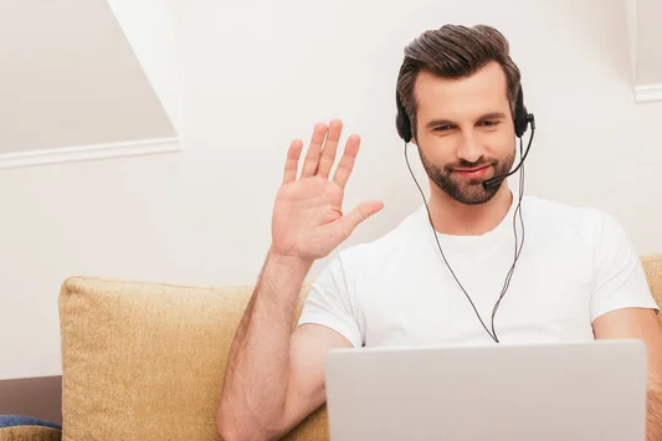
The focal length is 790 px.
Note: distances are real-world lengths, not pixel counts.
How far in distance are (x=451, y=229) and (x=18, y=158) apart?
48.9 inches

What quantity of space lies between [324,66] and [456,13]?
1.15 ft

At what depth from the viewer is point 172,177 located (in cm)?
204

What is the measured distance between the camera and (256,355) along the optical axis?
1.30 m

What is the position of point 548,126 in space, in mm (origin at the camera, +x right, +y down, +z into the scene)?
(519, -225, 1880)

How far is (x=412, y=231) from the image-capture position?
153cm

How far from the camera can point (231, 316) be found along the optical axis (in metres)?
1.45

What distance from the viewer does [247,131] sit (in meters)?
2.02

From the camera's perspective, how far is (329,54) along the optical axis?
6.52 ft

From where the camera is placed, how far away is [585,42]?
187cm

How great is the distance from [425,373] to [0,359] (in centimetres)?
158

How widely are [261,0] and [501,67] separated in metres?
0.81

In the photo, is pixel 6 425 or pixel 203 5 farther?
pixel 203 5

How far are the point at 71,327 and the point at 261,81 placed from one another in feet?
2.84

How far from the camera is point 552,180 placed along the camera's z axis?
188cm

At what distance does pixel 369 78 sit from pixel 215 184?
475 millimetres

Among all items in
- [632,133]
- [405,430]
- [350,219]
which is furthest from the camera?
[632,133]

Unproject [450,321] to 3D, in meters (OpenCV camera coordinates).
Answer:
(0.21, 0.17, 1.36)

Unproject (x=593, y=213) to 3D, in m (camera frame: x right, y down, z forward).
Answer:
(0.49, -0.01, 1.46)

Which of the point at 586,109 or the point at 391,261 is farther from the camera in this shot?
the point at 586,109

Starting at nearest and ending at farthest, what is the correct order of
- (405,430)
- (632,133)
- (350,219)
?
(405,430)
(350,219)
(632,133)

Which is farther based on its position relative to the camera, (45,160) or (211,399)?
(45,160)

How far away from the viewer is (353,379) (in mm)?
882
